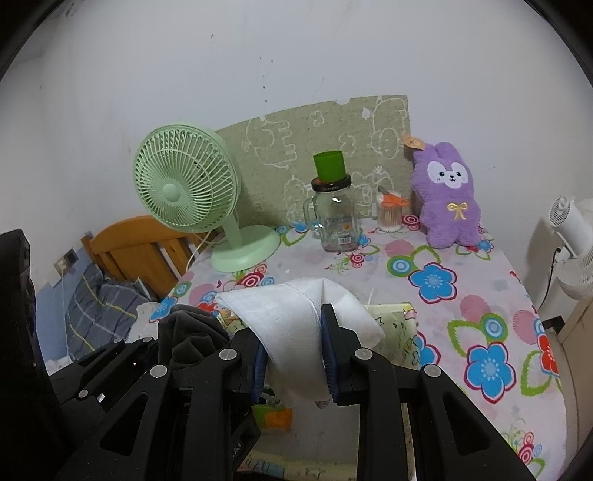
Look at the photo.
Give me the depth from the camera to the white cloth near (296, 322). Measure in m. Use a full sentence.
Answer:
Relative to the camera, the white cloth near (296, 322) sits at a depth of 0.10 metres.
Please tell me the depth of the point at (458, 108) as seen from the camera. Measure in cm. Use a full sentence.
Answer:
From where the picture was taken, the point at (458, 108) is about 33 centimetres away.
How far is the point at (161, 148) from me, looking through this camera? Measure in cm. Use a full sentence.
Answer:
In camera coordinates, the point at (161, 148) has a depth of 30 centimetres.
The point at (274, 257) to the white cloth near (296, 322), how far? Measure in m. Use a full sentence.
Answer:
distance from the point at (274, 257) to the white cloth near (296, 322) is roughly 0.39 metres
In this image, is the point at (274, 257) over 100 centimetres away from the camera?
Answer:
No.
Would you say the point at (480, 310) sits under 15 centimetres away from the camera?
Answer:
No.
